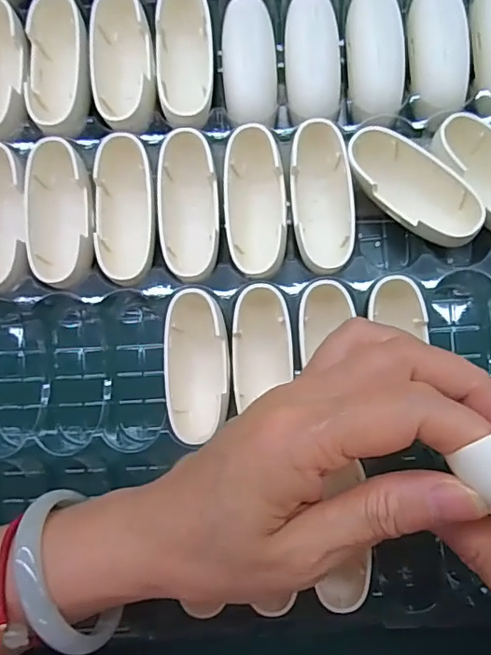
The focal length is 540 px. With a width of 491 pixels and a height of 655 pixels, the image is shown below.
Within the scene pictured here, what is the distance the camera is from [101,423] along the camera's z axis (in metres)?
0.266

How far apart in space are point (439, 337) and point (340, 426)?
133mm

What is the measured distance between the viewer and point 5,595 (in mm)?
184

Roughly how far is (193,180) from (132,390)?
0.356 ft

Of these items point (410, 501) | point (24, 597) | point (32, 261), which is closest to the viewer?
point (410, 501)

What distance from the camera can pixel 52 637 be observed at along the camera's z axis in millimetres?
180

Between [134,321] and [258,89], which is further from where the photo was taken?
[258,89]

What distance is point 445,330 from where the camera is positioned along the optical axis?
10.28 inches

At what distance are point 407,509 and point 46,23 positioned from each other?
27.9cm

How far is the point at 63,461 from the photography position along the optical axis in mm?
270

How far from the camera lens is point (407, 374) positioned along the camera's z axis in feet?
0.547

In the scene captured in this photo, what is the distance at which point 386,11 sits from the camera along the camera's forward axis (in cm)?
26.1

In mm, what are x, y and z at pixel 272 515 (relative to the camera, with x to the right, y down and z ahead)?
(8, 56, 155)

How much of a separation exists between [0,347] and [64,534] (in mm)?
127

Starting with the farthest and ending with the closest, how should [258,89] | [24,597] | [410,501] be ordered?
[258,89] → [24,597] → [410,501]

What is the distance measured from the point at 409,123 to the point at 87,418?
0.209 meters

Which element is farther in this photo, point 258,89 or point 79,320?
point 258,89

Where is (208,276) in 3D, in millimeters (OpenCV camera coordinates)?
(-17, -23, 250)

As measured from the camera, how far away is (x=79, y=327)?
0.911 ft

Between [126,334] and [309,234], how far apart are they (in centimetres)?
10.4

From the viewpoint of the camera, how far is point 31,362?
277 millimetres

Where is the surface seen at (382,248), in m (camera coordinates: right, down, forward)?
(0.068, -0.039, 0.269)

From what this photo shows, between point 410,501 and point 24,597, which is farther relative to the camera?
point 24,597
